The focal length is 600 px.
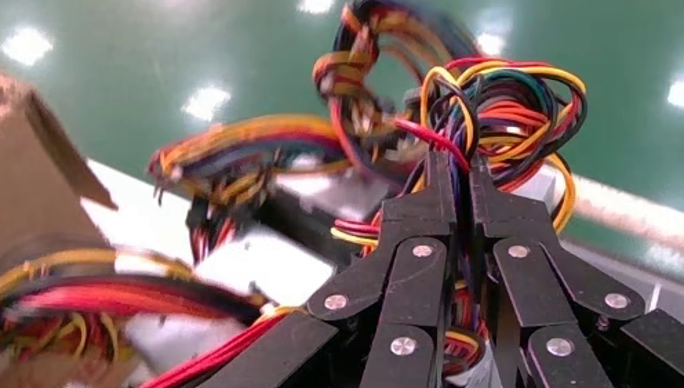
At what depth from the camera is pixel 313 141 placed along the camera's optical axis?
320 millimetres

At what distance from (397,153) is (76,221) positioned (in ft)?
0.70

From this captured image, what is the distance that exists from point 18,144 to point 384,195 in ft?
0.67

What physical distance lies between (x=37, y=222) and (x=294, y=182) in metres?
0.16

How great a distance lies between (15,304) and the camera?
0.919 ft

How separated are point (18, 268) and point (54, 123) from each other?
0.12m

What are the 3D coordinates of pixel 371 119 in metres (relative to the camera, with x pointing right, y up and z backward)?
(0.016, 0.039, -0.312)

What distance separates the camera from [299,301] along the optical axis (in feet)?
0.93

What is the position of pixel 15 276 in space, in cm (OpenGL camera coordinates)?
(-14.2, -3.6, -28.6)

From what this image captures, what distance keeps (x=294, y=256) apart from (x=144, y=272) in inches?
2.72

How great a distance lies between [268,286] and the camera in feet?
0.95

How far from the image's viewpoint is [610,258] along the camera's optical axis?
40.9cm

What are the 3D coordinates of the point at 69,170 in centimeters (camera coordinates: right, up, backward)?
(-17.3, 1.6, -41.1)

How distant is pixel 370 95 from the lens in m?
0.31

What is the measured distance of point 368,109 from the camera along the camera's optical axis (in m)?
0.31

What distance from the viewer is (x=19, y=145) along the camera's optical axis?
356 millimetres

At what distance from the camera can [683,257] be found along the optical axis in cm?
40.5
